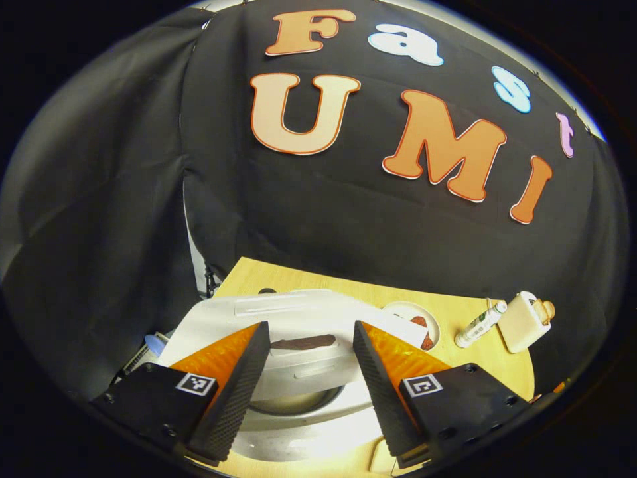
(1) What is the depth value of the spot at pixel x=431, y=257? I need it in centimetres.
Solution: 64.7 centimetres
